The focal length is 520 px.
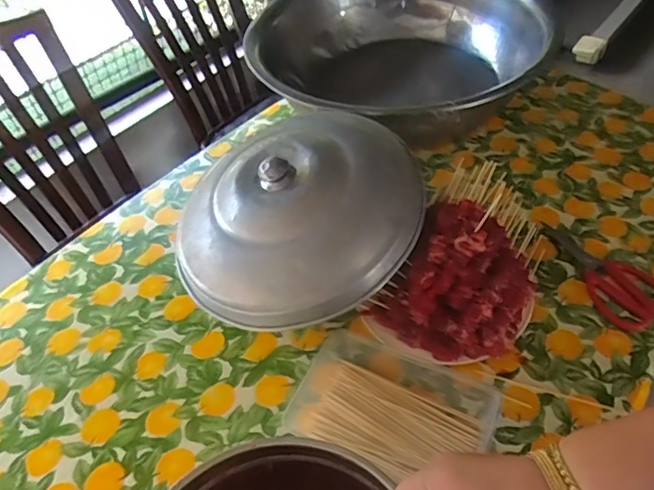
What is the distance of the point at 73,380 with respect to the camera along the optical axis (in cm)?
75.9

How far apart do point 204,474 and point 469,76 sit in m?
1.047

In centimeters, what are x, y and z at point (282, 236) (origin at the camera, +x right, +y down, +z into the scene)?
(-5.5, -1.1, 66.0)

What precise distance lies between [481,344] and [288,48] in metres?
0.765

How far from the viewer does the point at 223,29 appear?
1.644 meters

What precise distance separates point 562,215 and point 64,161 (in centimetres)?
119.5

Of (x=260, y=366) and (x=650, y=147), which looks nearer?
(x=260, y=366)

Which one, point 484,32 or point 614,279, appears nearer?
point 614,279

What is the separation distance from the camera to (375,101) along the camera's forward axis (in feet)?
4.069

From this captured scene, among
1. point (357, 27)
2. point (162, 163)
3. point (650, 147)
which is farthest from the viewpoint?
point (162, 163)

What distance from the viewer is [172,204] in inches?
39.21

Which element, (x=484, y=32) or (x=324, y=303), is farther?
(x=484, y=32)

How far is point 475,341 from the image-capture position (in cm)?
67.1

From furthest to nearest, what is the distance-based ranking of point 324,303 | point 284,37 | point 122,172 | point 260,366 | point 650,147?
point 122,172, point 284,37, point 650,147, point 260,366, point 324,303

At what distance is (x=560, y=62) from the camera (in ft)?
7.776

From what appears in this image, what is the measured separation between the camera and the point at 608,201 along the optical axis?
0.874m

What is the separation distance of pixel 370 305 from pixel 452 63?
0.737 metres

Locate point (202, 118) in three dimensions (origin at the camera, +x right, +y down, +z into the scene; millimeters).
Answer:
(-380, -389, 1628)

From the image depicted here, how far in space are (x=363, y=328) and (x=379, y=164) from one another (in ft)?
0.754

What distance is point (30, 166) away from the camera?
1315mm

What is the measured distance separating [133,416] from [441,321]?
16.86 inches

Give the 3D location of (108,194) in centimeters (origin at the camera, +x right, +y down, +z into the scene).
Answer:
(-59.9, -14.0, 147.1)

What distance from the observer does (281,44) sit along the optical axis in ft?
3.623
